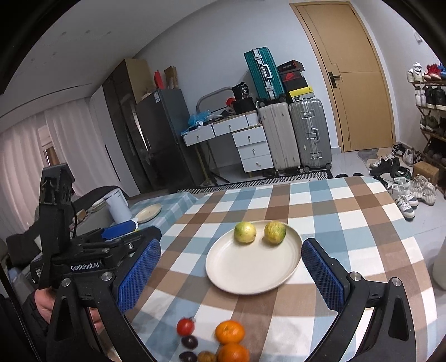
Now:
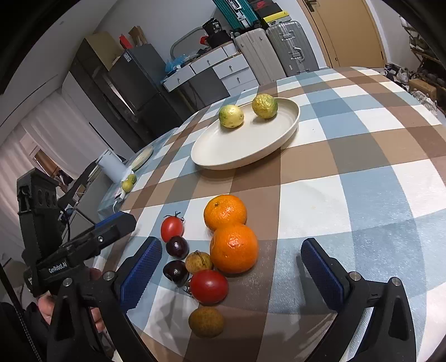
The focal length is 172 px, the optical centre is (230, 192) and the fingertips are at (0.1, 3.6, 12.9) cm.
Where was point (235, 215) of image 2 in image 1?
[238, 337]
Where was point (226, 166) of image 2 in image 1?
[235, 292]
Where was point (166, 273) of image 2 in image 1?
[181, 358]
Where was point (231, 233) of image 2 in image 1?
[234, 351]
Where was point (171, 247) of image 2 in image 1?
[185, 341]
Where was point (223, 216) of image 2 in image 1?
[230, 337]
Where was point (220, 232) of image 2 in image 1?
[227, 348]
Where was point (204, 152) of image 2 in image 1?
[217, 265]
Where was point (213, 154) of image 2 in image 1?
[224, 271]
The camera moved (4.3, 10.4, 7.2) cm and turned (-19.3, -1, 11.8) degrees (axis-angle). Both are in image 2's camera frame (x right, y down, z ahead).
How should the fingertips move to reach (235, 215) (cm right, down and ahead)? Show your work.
In image 1: (238, 337)
Lens distortion: too large to triangulate
Depth by eye ≈ 15.4 cm
Right of the camera = (x - centre x) · depth / focal length = (235 - 230) · 15.4 / 172 = 0.4 cm
Down from the camera = (y - centre y) · depth / focal length = (215 - 192) · 15.4 / 172 = 2.1 cm
Offset = (right, down, depth) - fingertips = (0.4, 2.1, 15.4) - (0.1, 3.6, 12.9) = (0.3, -1.5, 2.5) cm
Would closing now pinch that exact spot? no
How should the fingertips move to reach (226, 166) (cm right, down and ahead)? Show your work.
In image 1: (235, 292)
Lens distortion: too large to triangulate
Depth by eye ≈ 21.8 cm
Right of the camera = (x - centre x) · depth / focal length = (226 - 230) · 21.8 / 172 = -0.5 cm
Down from the camera = (y - centre y) · depth / focal length = (166 - 192) · 21.8 / 172 = -3.3 cm
Offset = (right, down, depth) - fingertips = (-0.5, -3.3, 21.8) - (0.1, 3.6, 12.9) = (-0.6, -6.9, 8.9) cm
Would closing now pinch that exact spot? no
